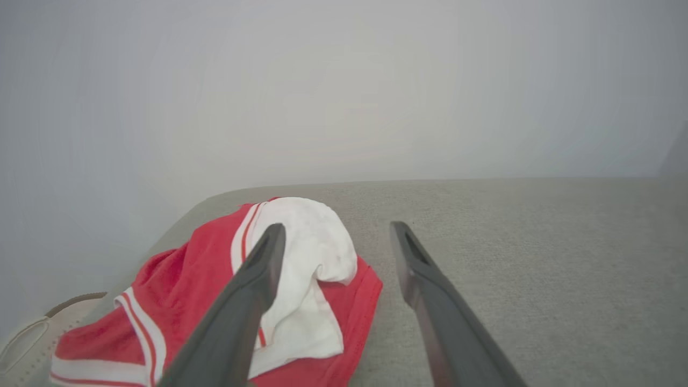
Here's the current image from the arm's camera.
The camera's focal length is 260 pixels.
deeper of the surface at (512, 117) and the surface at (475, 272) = The surface at (512, 117).
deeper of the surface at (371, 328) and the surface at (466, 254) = The surface at (466, 254).
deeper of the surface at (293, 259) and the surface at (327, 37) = The surface at (327, 37).
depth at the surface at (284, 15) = 44.2 centimetres.
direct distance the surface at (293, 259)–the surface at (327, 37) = 40.8 centimetres.
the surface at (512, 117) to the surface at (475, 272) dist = 42.2 centimetres.
